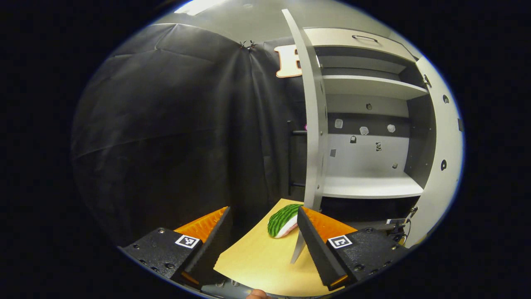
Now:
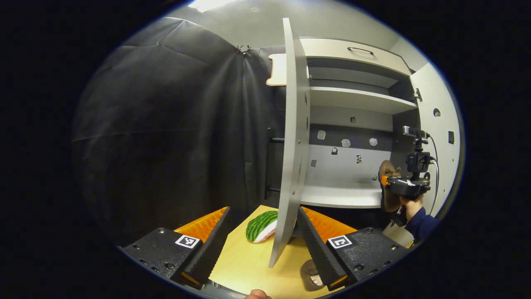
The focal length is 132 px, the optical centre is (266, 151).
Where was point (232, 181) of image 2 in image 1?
[252, 177]
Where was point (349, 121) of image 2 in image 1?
[365, 108]
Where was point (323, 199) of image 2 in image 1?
[346, 191]
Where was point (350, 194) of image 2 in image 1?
[371, 184]
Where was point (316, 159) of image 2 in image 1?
[335, 149]
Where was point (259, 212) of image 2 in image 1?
[281, 206]
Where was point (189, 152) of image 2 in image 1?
[207, 151]
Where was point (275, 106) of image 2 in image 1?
[288, 98]
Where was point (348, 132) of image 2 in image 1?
[365, 119]
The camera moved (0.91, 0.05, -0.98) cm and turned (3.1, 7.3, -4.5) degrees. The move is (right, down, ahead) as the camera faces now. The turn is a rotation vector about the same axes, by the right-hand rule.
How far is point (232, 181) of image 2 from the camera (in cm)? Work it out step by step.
In image 1: (252, 177)
Lens distortion: too large to triangulate
Depth by eye ≈ 72.4 cm
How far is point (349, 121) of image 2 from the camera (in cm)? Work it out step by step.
In image 1: (365, 108)
Lens distortion: too large to triangulate
Depth by eye ≈ 49.4 cm
